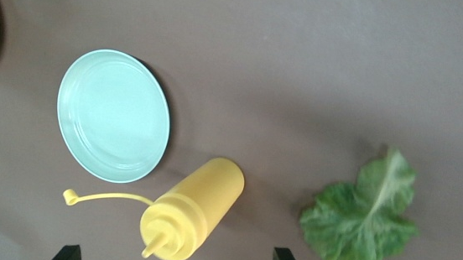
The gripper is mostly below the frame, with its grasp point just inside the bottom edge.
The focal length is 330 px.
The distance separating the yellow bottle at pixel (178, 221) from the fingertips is 147 mm.
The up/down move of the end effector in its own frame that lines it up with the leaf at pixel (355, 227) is 75 mm down.
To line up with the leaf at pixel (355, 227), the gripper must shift right.
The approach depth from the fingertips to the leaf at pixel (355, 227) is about 216 mm.
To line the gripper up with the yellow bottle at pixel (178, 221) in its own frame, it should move 10 mm to the left and 38 mm down.
